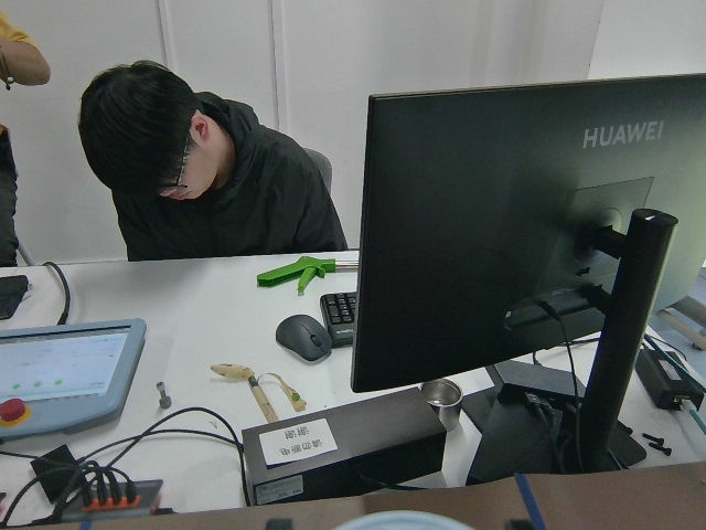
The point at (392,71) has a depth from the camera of 84 inches.
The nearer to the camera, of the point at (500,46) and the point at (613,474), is the point at (613,474).
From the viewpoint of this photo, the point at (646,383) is 29 inches away.
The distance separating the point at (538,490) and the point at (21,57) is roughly 58 inches.
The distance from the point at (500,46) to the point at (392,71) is 19 inches.
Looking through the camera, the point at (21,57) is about 50 inches away.
